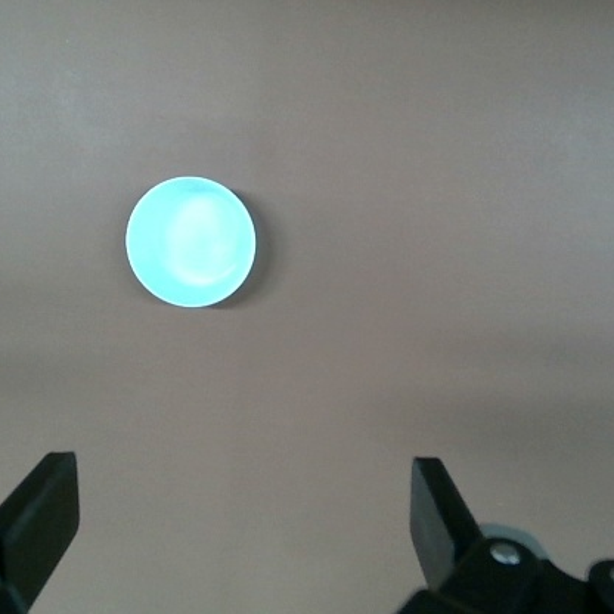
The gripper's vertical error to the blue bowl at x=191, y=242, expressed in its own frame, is 3.2 centimetres up.
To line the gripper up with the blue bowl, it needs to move 8.0 centimetres left.
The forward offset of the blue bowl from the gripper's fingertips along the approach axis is 40.6 centimetres.
